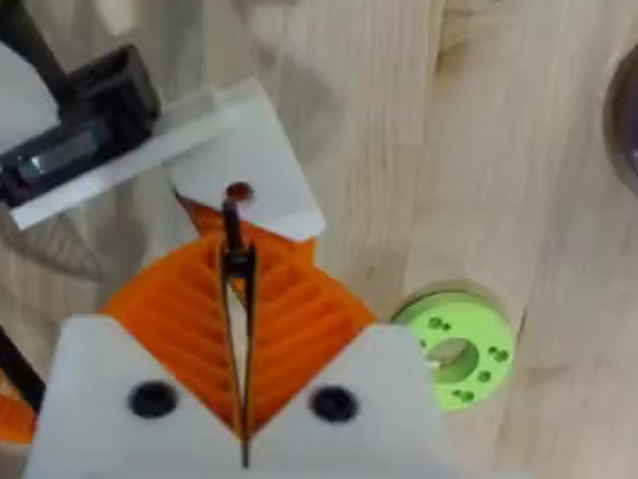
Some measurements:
Quick one: depth of the white empty holder at (262,146) in m? Just the number.
0.210
distance from the screw at (232,228) to the white empty holder at (262,146) in m? Just the number.
0.036
Straight-line distance, point (149,461) to point (549,253) in m? Just the number.
0.393
Estimate the distance from the camera to the screw at (232,228). Report lengths in m. Just the number.
0.186
For this image, determine the depth of point (217,214). Report lengths in m. Just the number.
0.221
Give the depth of point (149,461) relative to the camera. Report lengths in m. Just the number.
0.123
